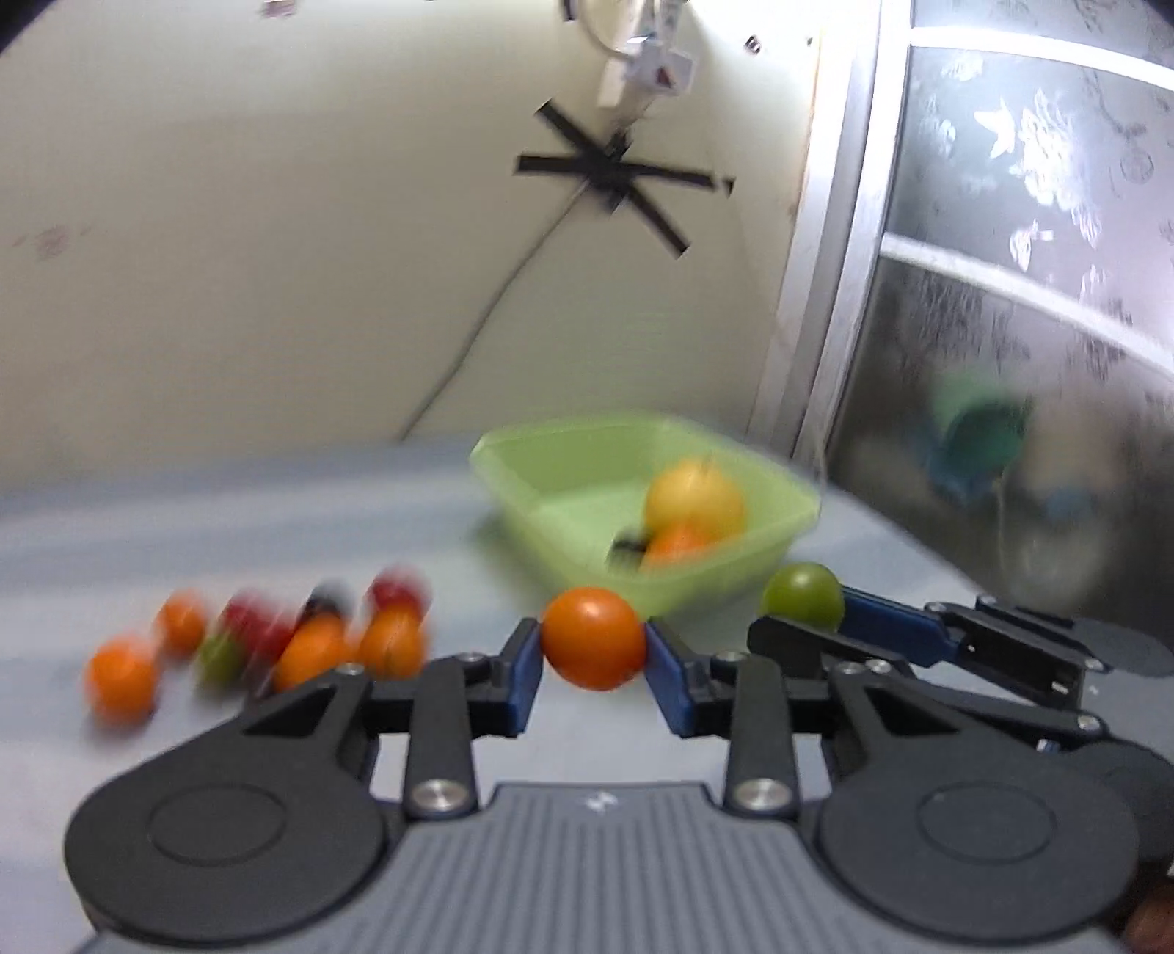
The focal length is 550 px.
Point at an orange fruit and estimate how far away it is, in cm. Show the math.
Position in the image: (593, 638)
Endpoints: (593, 587), (593, 691)
Apparent span = 691 - 587 = 104 px
Real span ≈ 2.8 cm
Depth = focal length · real span / apparent span = 550 · 2.8 / 104 = 14.8 cm
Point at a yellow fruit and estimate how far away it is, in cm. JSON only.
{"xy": [694, 498], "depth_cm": 30.2}
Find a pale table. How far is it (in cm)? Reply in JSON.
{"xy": [221, 513], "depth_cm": 31.7}
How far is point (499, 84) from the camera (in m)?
0.345
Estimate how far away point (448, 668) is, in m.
0.099
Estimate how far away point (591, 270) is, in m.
0.472
